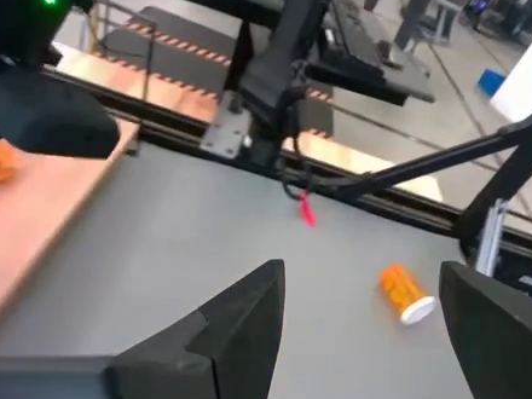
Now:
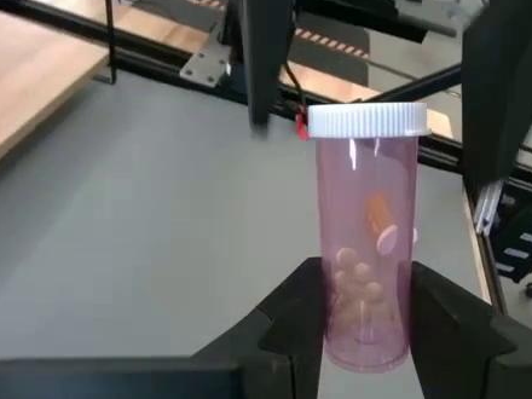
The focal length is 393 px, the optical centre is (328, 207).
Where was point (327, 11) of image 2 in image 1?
[320, 76]
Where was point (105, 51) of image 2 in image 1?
[135, 126]
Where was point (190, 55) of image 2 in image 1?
[206, 125]
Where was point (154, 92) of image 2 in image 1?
[176, 164]
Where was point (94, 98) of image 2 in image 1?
[123, 172]
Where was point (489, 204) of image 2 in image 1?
[485, 268]
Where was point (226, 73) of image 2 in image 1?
[244, 145]
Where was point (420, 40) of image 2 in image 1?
[400, 104]
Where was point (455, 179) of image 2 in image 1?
[453, 244]
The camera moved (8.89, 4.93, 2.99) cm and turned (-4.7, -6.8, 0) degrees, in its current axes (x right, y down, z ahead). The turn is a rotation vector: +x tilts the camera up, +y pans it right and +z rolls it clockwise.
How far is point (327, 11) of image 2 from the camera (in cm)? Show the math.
Same point in image 1: (320, 76)
Lens distortion: small
Without the rotation = (320, 76) rotated by (4.7, 6.8, 0) degrees = (367, 38)
Parallax in x = 367 − 327 = 40 px
Pixels from centre = 367 − 328 = 39 px
Depth = (focal length × move right − pixels from centre × move ahead) / parallax = (393 × 8.89 − 39 × 2.99) / 40 = (3493.77 − 116.61) / 40 = 3377.16 / 40 = 84.4 cm
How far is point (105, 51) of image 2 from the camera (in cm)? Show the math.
Same point in image 1: (135, 126)
Lens distortion: small
Without the rotation = (135, 126) rotated by (4.7, 6.8, 0) degrees = (187, 97)
Parallax in x = 187 − 105 = 82 px
Pixels from centre = 187 − 328 = -141 px
Depth = (focal length × move right − pixels from centre × move ahead) / parallax = (393 × 8.89 − (-141) × 2.99) / 82 = (3493.77 − (-421.59)) / 82 = 3915.36 / 82 = 47.7 cm
